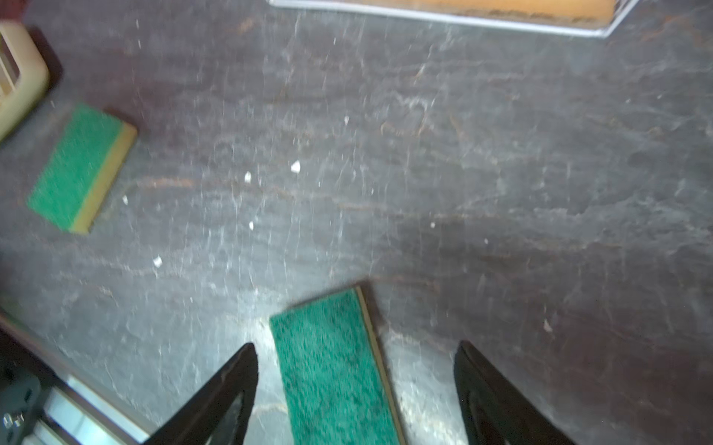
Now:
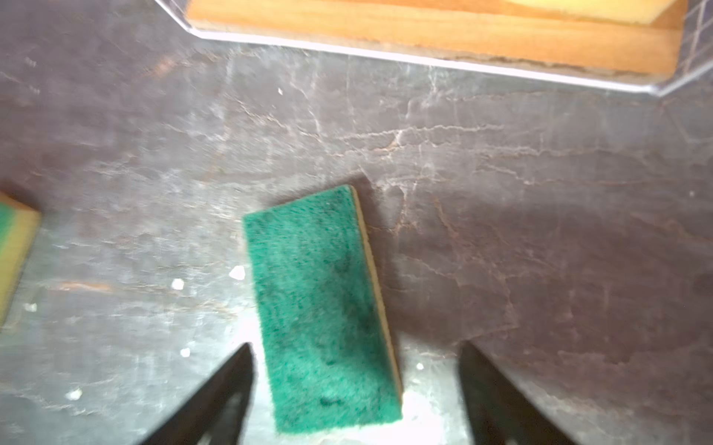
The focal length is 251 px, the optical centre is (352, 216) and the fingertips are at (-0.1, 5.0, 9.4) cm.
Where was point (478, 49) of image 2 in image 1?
[481, 5]
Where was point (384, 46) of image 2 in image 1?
[414, 6]
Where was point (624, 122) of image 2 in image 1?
[582, 56]
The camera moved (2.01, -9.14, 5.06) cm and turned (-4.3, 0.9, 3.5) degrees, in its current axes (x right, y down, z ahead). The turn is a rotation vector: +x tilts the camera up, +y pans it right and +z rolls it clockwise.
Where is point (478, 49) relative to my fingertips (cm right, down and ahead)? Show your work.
Same point in image 1: (481, 5)
Lens distortion: small, but non-square pixels can throw off triangulation
Depth: about 13.7 cm
Right of the camera: about 6.9 cm
Down from the camera: about -8.5 cm
Offset = (right, down, depth) - fingertips = (6.9, -8.5, 13.7) - (-0.1, 5.0, 9.4) = (7.0, -13.5, 4.3) cm
If I closed now, would that point be between the fingertips? no
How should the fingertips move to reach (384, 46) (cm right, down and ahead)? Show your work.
Same point in image 1: (414, 6)
Lens distortion: small, but non-square pixels can throw off triangulation
Depth: about 15.2 cm
Right of the camera: about 1.9 cm
Down from the camera: about -9.6 cm
Offset = (right, down, depth) - fingertips = (1.9, -9.6, 15.2) - (-0.1, 5.0, 9.4) = (2.0, -14.6, 5.8) cm
If I closed now, would that point be between the fingertips? no
